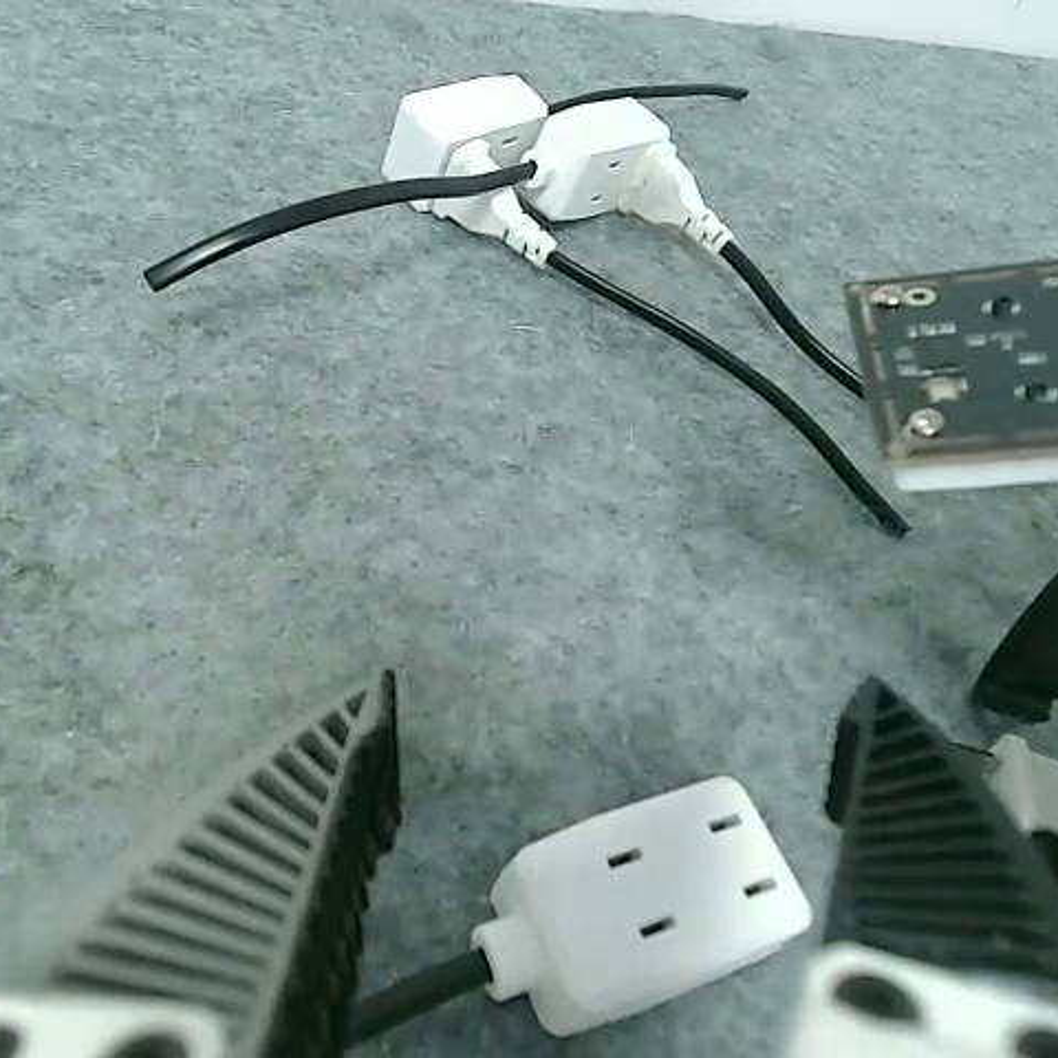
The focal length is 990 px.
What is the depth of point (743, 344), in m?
0.308
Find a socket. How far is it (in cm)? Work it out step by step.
Location: (646, 900)
Edge pixels: (491, 966), (776, 848)
Apparent span = sqrt((776 - 491)^2 + (966 - 848)^2) = 308 px
Physical span: about 5.6 cm
Depth = focal length * physical span / apparent span = 990 * 5.6 / 308 = 18.0 cm
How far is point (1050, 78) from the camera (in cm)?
53.3
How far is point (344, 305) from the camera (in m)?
0.271
